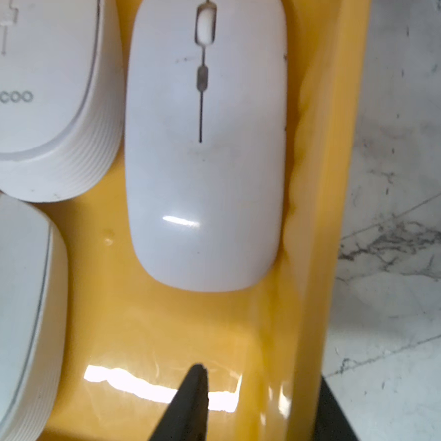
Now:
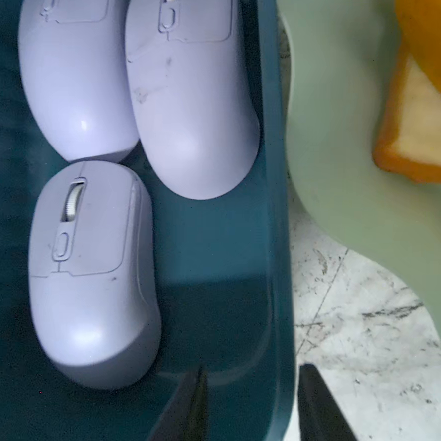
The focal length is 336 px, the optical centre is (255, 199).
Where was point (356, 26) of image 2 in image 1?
out of view
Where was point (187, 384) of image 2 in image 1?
on the gripper
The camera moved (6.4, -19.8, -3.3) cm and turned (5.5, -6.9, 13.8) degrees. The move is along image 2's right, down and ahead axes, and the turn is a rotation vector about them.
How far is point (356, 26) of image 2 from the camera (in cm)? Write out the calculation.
In image 1: out of view, so can't triangulate
Estimated depth ~ 12.4 cm
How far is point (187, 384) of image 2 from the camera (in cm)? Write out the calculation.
In image 1: it moves with the camera, so can't triangulate
Estimated depth ~ 8.4 cm
